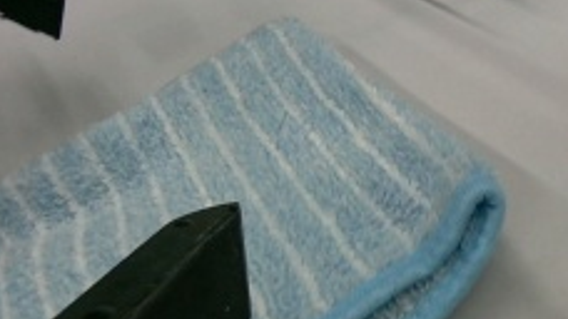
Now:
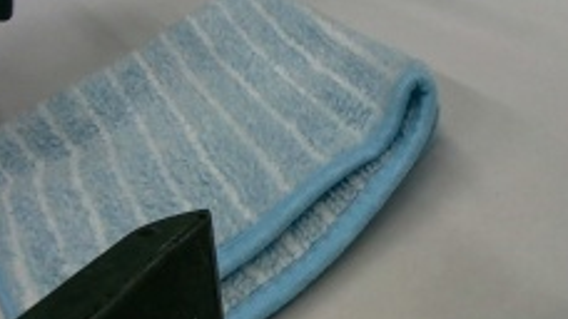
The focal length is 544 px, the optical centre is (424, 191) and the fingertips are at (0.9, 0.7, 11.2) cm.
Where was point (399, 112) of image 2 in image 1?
[460, 227]
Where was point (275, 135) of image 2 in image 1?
[310, 231]
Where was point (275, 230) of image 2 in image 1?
out of view
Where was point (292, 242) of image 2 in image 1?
out of view
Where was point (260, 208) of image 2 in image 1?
out of view
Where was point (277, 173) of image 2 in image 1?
[312, 282]
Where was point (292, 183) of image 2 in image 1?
[329, 299]
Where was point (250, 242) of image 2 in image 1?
out of view
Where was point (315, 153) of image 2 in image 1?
[356, 261]
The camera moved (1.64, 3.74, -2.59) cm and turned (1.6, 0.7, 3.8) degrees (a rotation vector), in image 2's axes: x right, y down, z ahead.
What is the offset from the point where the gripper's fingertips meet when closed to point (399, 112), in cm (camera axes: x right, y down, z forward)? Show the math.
In image 1: (460, 227)
Lens distortion: small
Corrected for the turn = (460, 227) rotated by (-1.6, -0.7, -3.8) degrees = (456, 240)
Parallax in y = 240 - 112 = 128 px
Pixels from centre = 240 - 191 = 49 px
Depth = (focal length * move down - pixels from centre * move ahead) / parallax = (544 * 3.74 - 49 * (-2.59)) / 128 = (2034.56 - (-126.91)) / 128 = 2161.47 / 128 = 16.9 cm
Right of the camera = (x - centre x) * depth / focal length = (399 - 424) * 16.9 / 544 = -0.8 cm
Down from the camera = (y - centre y) * depth / focal length = (112 - 191) * 16.9 / 544 = -2.5 cm
Offset = (right, down, depth) - fingertips = (-0.8, -2.5, 16.9) - (0.9, 0.7, 11.2) = (-1.7, -3.2, 5.7) cm
Is that point where the fingertips would close? no
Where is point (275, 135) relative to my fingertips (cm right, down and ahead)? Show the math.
In image 1: (310, 231)
Lens distortion: small
Corrected for the turn = (310, 231) rotated by (-1.6, -0.7, -3.8) degrees = (306, 254)
Parallax in y = 254 - 135 = 119 px
Pixels from centre = 254 - 191 = 63 px
Depth = (focal length * move down - pixels from centre * move ahead) / parallax = (544 * 3.74 - 63 * (-2.59)) / 119 = (2034.56 - (-163.17)) / 119 = 2197.73 / 119 = 18.5 cm
Right of the camera = (x - centre x) * depth / focal length = (275 - 424) * 18.5 / 544 = -5.1 cm
Down from the camera = (y - centre y) * depth / focal length = (135 - 191) * 18.5 / 544 = -1.9 cm
Offset = (right, down, depth) - fingertips = (-5.1, -1.9, 18.5) - (0.9, 0.7, 11.2) = (-6.0, -2.6, 7.3) cm
Is that point where the fingertips would close? no
